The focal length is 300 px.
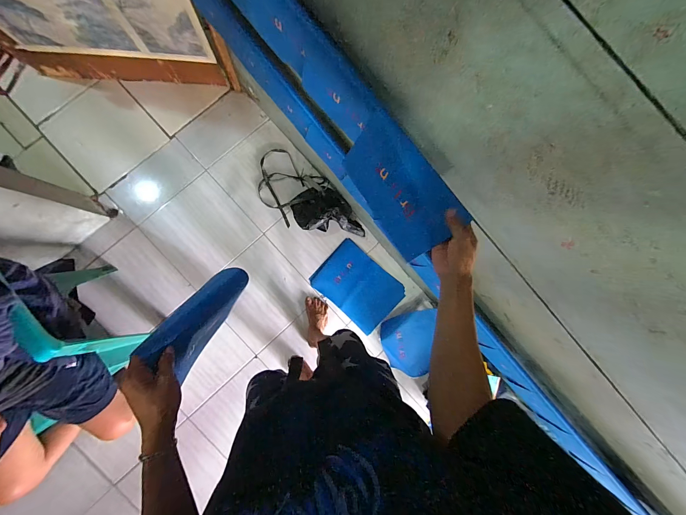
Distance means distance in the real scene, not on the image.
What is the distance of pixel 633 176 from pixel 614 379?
1.974 feet

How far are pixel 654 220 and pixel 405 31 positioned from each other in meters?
0.414

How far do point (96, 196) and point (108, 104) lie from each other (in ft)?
1.363

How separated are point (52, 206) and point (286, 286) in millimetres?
904

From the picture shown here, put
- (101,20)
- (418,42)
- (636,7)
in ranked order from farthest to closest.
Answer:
(101,20) > (418,42) > (636,7)

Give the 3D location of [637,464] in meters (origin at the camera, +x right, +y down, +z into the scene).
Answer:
(0.924, 0.650, 0.934)

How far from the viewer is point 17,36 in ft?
3.648

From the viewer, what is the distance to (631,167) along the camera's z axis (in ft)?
1.085

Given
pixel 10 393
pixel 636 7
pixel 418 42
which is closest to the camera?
pixel 636 7

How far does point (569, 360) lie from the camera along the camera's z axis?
79.5cm

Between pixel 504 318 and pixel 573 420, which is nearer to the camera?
pixel 504 318

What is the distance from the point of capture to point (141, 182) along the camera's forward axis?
135.1 centimetres

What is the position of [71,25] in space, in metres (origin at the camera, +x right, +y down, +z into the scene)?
(-0.983, -0.840, 1.077)

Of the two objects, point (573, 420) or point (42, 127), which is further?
point (42, 127)

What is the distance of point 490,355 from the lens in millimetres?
1018

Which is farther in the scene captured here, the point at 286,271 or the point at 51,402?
the point at 286,271

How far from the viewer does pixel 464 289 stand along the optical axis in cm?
49.0

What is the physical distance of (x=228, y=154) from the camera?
1409mm

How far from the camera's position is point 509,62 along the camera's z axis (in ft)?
1.183

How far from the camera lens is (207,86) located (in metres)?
1.372

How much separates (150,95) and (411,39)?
1390 millimetres

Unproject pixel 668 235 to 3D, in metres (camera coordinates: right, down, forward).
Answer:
(0.387, -0.027, 0.354)

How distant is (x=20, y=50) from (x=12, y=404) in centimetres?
135.6
